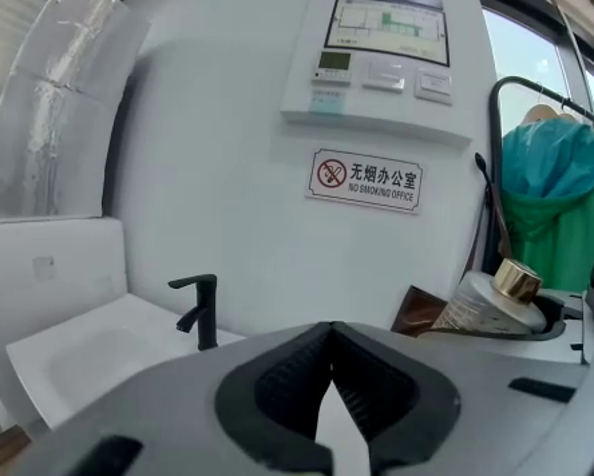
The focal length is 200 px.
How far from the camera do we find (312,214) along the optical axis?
17.28 inches

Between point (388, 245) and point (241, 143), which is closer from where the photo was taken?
point (388, 245)

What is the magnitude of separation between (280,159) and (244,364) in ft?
1.442

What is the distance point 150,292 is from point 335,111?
716mm

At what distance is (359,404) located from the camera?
3.07 inches

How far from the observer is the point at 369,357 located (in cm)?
7.0

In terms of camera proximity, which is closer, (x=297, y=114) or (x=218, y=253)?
(x=297, y=114)

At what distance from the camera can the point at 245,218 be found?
0.476 meters

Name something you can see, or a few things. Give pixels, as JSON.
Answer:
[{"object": "bottle", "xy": [488, 302]}]

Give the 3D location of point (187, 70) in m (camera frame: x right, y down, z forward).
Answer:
(-0.359, -0.508, 0.484)

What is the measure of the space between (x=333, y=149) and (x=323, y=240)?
20.4 cm

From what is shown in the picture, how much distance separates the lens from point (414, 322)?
14.19 inches

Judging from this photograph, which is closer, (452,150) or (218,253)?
(452,150)

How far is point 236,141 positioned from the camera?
0.465 metres

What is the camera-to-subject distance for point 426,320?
1.129 feet

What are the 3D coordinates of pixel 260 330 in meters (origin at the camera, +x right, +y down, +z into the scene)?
(-0.097, 0.236, 0.497)

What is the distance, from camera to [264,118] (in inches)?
17.48

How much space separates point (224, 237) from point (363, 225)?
0.332 metres
